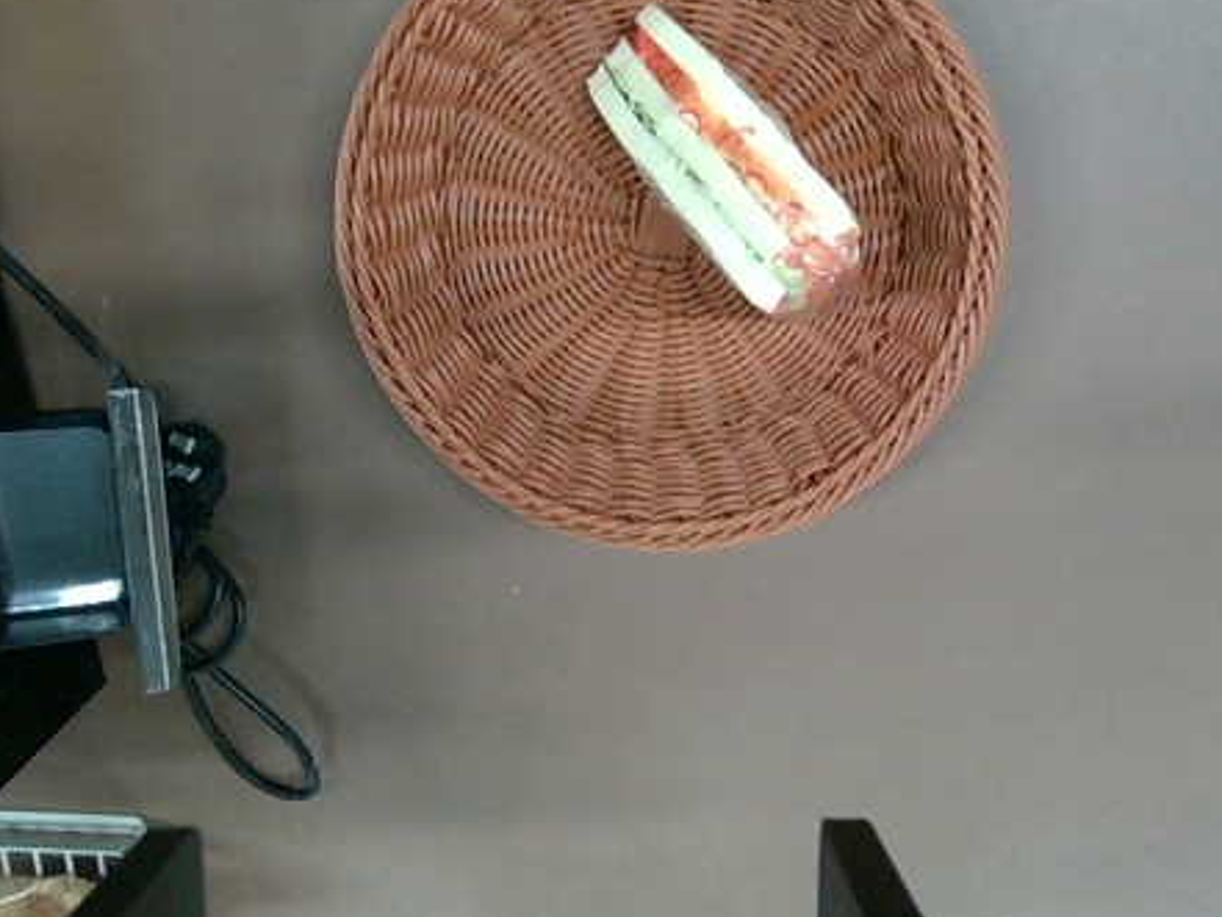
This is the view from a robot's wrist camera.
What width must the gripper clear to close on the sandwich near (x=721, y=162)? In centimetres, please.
I'd estimate 5.1 centimetres.
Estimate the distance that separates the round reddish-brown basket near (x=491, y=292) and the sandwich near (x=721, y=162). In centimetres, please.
15.1 centimetres
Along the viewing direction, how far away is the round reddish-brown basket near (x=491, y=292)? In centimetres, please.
It's about 52.0 centimetres away.
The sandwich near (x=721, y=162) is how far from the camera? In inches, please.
16.5 inches or so.
